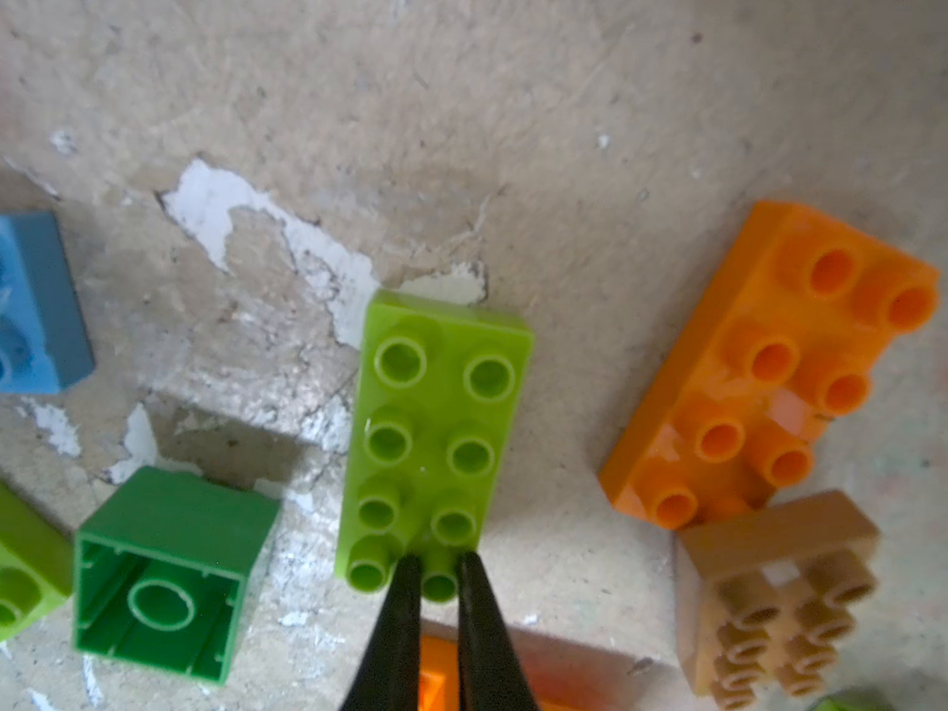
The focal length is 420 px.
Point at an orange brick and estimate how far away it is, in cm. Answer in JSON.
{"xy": [814, 294], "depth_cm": 6.9}
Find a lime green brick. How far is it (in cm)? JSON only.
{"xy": [443, 364], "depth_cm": 7.8}
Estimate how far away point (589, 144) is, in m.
0.07
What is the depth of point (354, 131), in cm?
7.4
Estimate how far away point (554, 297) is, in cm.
8.4
